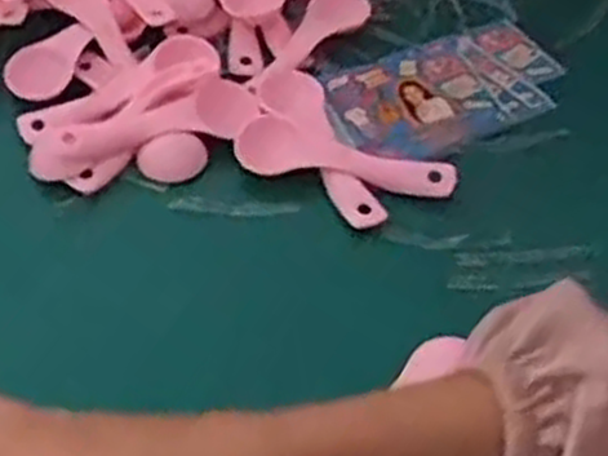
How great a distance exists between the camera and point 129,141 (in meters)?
0.526

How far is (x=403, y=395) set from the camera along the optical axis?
0.348 metres

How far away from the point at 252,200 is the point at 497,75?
0.170 meters

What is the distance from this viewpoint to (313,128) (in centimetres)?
53.1

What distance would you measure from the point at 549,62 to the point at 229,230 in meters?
0.221

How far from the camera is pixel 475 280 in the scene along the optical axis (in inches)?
19.00

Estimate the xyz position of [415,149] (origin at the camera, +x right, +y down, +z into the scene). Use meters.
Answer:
(0.058, -0.041, 0.535)

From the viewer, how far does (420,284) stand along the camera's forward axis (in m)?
0.491

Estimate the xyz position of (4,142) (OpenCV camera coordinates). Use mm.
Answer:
(-159, -45, 535)

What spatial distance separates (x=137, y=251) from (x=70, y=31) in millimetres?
146

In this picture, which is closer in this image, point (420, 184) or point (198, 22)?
point (420, 184)

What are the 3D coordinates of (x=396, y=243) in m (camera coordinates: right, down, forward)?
(0.046, 0.008, 0.503)

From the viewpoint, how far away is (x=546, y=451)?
1.117ft

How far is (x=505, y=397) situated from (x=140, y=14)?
327mm

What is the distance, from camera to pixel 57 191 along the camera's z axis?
0.517 m

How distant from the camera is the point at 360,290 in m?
0.500

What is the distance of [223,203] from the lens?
20.20 inches

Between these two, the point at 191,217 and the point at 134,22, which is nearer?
the point at 191,217

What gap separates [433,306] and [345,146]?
9.7 cm

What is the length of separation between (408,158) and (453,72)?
0.253 ft
